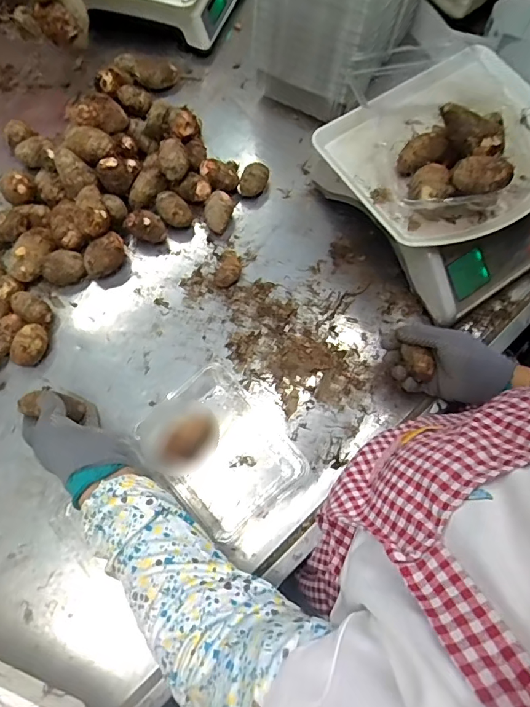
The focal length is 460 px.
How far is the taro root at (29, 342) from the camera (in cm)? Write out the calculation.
Opposite edges: (29, 323), (29, 367)
Actual span ≈ 5.6 cm
Apparent span = 367 - 323 = 44 px
Depth = focal length · actual span / apparent span = 460 · 5.6 / 44 = 58.5 cm
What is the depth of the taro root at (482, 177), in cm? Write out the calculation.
Opposite edges: (451, 175), (513, 175)
Actual span ≈ 6.7 cm
Apparent span = 513 - 451 = 62 px
Depth = focal length · actual span / apparent span = 460 · 6.7 / 62 = 49.7 cm
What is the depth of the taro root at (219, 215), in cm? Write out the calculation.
Opposite edges: (227, 193), (209, 230)
Actual span ≈ 6.0 cm
Apparent span = √((227 - 209)² + (230 - 193)²) = 41 px
Depth = focal length · actual span / apparent span = 460 · 6.0 / 41 = 67.3 cm
